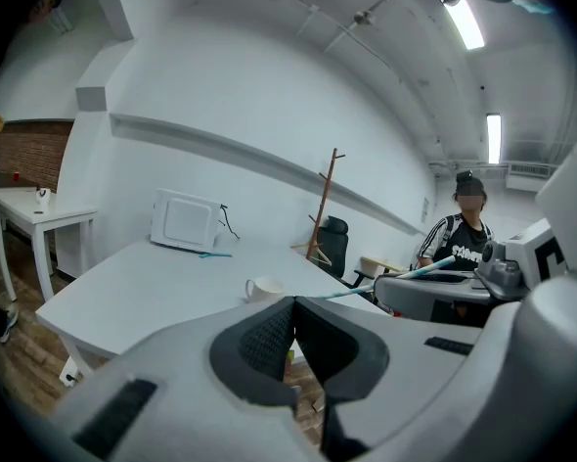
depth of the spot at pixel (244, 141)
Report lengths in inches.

Maybe 39.6 in.

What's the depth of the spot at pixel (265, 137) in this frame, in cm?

About 106.4 cm.

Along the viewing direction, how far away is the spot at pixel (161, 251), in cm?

Around 51.5 cm.

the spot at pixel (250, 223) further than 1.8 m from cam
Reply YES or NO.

NO

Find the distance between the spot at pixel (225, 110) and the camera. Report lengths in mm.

I'd estimate 890 mm.

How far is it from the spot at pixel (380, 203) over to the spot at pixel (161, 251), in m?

~2.250 m

